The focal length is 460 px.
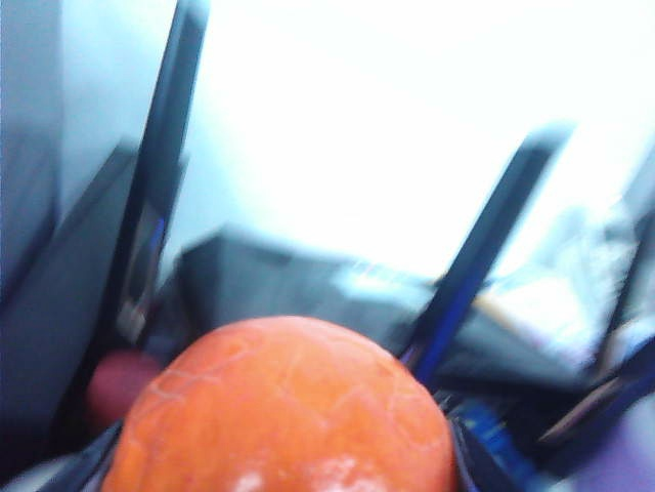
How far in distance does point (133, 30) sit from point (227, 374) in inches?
15.20

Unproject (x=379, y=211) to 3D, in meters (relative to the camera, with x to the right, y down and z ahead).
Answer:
(0.050, -0.036, 0.510)

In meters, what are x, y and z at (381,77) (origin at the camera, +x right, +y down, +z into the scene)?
(0.045, -0.157, 0.439)

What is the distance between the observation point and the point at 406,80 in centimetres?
44.5

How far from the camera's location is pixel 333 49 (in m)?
0.420

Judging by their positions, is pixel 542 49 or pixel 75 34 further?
pixel 542 49

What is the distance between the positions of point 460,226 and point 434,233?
0.031 metres

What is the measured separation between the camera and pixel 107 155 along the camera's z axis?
427mm

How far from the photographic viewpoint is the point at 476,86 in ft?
1.506

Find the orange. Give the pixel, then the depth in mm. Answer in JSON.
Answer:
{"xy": [281, 411], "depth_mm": 78}

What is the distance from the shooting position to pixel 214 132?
1.440ft

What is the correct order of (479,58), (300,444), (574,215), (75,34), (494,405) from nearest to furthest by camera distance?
(300,444) < (494,405) < (75,34) < (479,58) < (574,215)

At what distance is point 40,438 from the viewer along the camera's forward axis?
0.185 meters

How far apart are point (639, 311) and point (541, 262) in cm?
16.3

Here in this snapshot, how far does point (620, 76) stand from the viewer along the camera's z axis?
18.81 inches

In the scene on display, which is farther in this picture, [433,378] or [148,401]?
[433,378]

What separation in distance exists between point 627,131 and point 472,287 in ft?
1.457

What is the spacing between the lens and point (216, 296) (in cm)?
26.2
